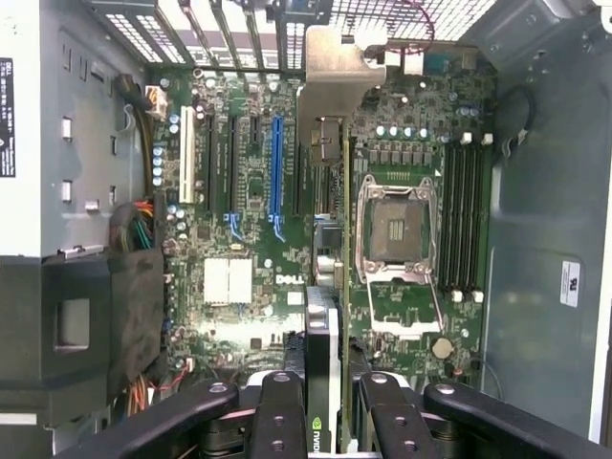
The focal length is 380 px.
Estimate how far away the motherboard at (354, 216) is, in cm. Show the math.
Real size ≈ 30.6 cm
Opposite edges: (165, 221), (487, 214)
Apparent size = √((487 − 165)² + (221 − 214)²) = 322 px
Distance from the camera = focal length × real size / apparent size = 380 × 30.6 / 322 = 36.1 cm
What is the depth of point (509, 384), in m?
0.321
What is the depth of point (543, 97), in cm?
29.0
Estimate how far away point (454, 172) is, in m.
0.359
